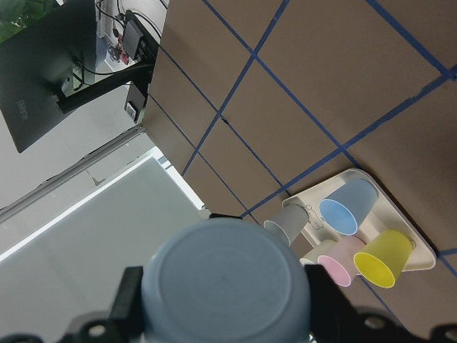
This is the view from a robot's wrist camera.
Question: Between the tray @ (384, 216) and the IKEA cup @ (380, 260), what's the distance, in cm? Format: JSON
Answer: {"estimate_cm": 8.9}

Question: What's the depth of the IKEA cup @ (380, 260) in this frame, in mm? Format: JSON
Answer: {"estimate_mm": 642}

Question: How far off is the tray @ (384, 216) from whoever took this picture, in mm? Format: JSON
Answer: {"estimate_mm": 695}

